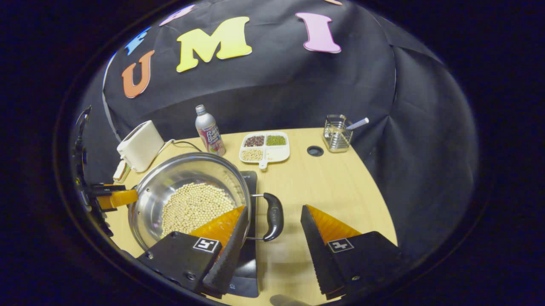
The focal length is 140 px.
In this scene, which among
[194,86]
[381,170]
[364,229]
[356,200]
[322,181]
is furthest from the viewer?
[381,170]

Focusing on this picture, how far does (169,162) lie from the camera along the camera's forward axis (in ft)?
0.776

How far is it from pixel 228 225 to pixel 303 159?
0.326 metres

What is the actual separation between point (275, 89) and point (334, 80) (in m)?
0.269

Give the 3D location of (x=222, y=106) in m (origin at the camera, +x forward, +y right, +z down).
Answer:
(0.568, -0.236, -0.259)

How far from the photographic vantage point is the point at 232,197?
0.779 ft

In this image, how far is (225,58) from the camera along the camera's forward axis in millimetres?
404

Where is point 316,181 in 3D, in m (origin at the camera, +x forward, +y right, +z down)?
(0.333, 0.109, 0.072)

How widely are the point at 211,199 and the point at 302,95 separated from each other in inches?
21.99

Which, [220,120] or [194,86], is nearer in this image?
[194,86]

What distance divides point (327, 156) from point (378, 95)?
0.528 m

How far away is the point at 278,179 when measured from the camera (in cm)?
34.8

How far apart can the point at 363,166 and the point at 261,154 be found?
12.51 inches

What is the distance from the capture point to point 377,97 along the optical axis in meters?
0.494

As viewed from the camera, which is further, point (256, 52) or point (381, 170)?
point (381, 170)

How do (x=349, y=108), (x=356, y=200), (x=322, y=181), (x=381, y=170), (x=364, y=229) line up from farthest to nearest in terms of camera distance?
(x=381, y=170), (x=349, y=108), (x=322, y=181), (x=356, y=200), (x=364, y=229)

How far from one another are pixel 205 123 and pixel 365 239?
0.427 meters

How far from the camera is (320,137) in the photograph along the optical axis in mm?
476

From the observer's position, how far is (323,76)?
46.7cm

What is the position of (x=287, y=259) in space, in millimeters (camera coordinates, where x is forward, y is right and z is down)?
(187, 26, 220)

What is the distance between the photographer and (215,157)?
234 mm

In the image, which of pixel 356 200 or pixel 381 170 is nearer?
pixel 356 200

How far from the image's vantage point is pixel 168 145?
0.546 meters
